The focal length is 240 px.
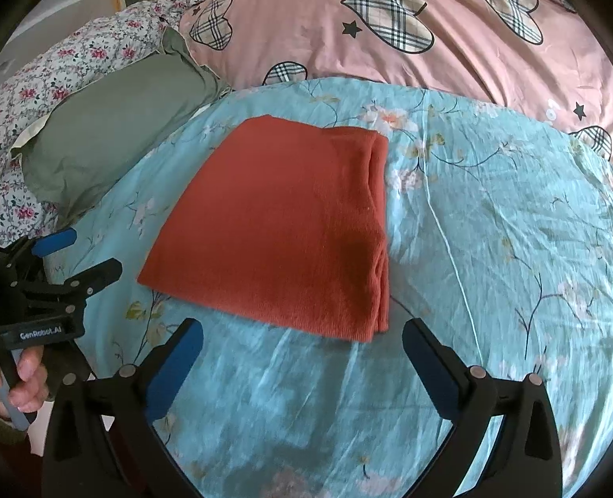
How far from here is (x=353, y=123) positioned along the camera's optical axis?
370 millimetres

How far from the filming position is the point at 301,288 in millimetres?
177

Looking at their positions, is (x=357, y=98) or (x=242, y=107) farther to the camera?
(x=242, y=107)

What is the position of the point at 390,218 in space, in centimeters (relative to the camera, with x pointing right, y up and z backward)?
(9.1, 3.3, -25.0)

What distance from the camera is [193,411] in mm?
148

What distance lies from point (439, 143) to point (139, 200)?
20.40 inches

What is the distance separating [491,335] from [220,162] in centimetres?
34.2

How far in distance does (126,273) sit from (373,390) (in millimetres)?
300

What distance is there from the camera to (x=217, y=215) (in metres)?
0.235

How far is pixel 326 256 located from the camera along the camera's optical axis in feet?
0.613

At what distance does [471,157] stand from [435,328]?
0.905 ft

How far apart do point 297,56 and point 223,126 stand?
10.21 inches

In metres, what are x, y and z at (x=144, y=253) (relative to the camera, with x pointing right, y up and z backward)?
(-0.212, -0.005, -0.266)

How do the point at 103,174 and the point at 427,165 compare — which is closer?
the point at 427,165

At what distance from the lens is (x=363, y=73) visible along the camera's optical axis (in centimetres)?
43.5

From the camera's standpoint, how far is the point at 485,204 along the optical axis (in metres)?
0.228

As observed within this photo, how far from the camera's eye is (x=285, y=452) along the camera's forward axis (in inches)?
4.74

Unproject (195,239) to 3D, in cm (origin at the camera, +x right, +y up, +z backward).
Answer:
(-11.0, 0.9, -22.3)

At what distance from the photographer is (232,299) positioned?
18.4 cm

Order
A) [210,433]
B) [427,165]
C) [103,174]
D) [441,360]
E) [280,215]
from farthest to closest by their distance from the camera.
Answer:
[103,174] > [427,165] > [280,215] > [210,433] > [441,360]

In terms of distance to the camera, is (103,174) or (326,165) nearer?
(326,165)

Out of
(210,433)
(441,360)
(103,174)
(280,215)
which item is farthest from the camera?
(103,174)

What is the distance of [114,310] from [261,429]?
0.704 ft
